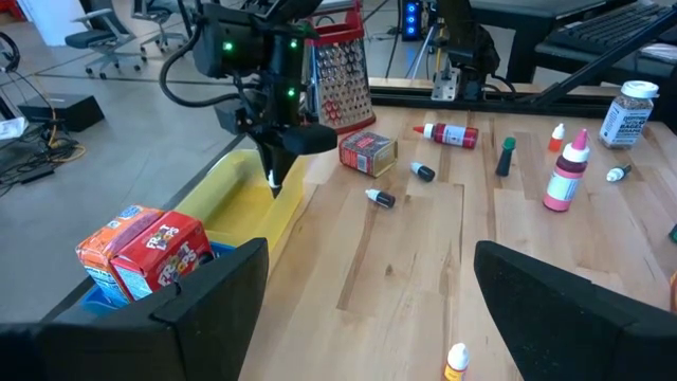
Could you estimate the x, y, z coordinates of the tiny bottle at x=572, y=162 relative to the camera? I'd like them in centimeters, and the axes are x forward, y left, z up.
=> (38.8, -26.5, 3.7)
